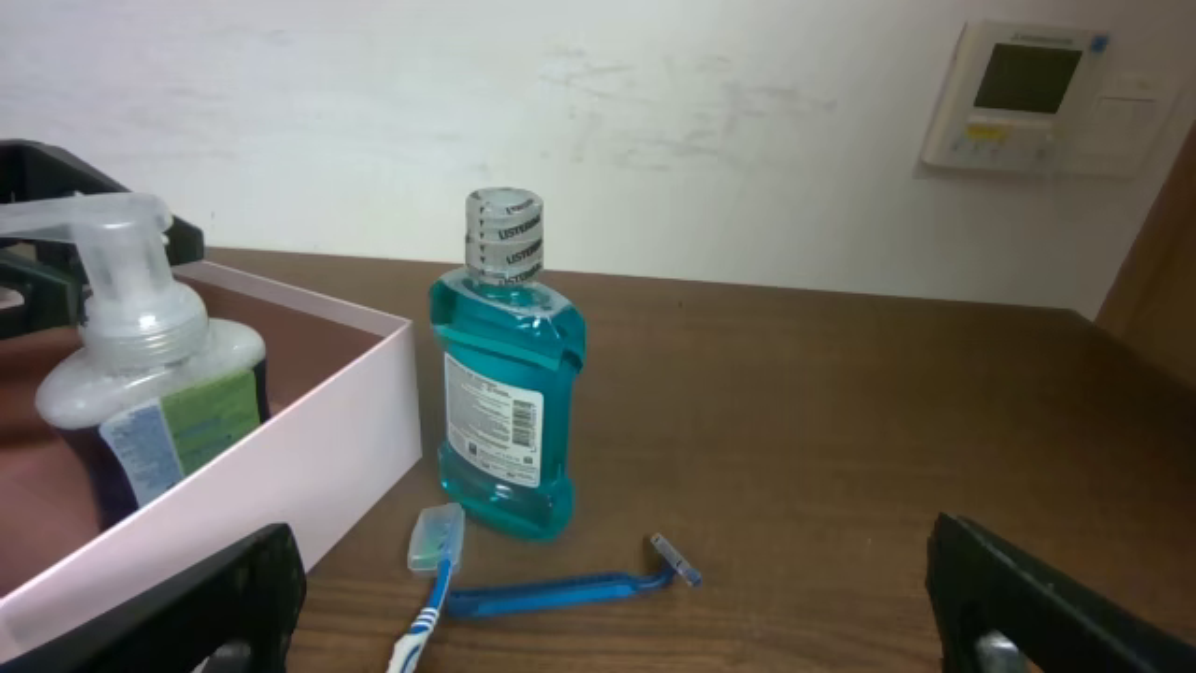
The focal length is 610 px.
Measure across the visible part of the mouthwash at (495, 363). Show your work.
Real span ≈ 6.5 cm
Endpoints: (445, 363), (582, 363)
Span in pixels = 582 - 445 = 137 px
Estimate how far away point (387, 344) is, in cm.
30.3
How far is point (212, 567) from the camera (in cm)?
7.7
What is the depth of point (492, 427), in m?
0.282
